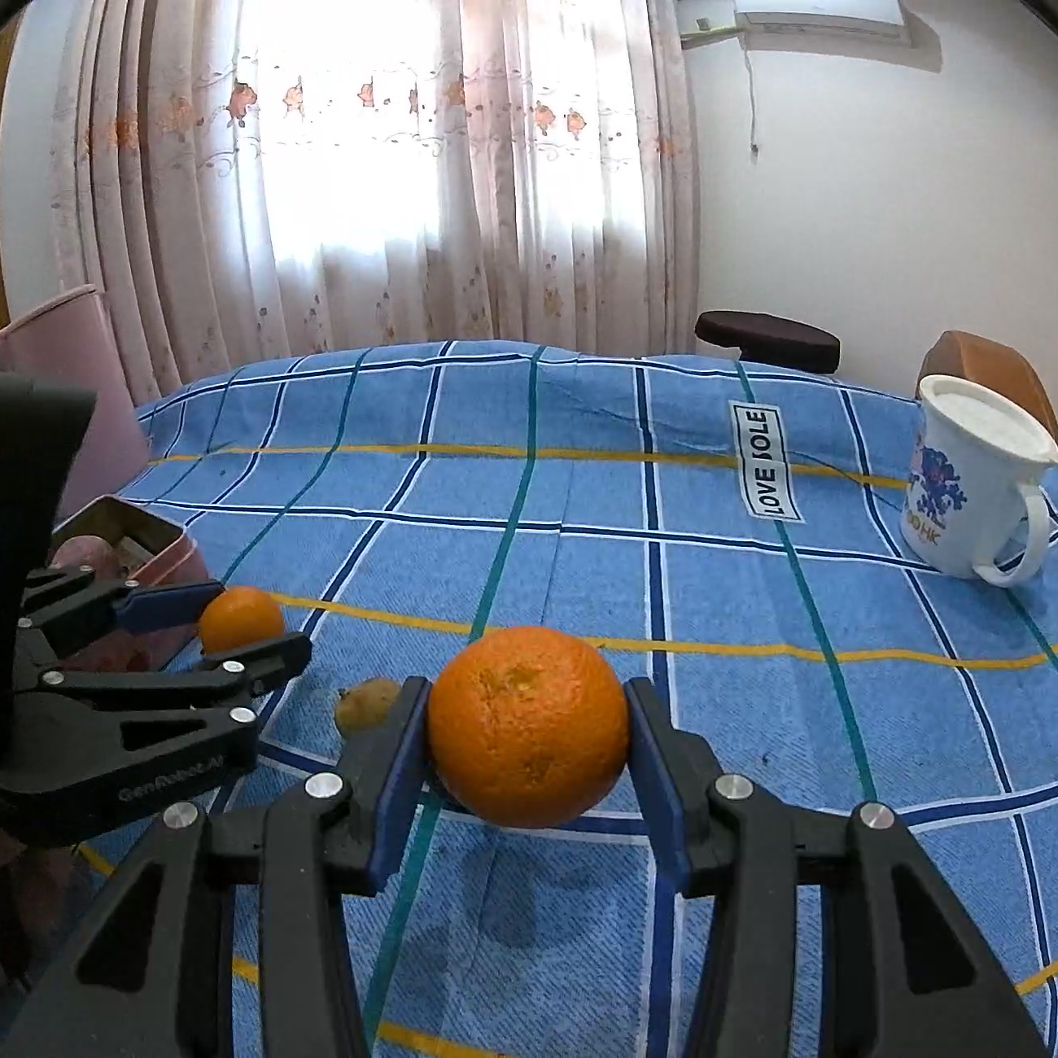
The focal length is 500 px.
From this photo, how wide is the big orange located at [529, 706]? Roughly is fine.
4 centimeters.
Which one is less deep in the scene, the smaller orange located at [240, 615] or the big orange located at [529, 706]?
The big orange.
distance camera the blue cloth located at [417, 497]
Roughly is fine.
30 centimeters.
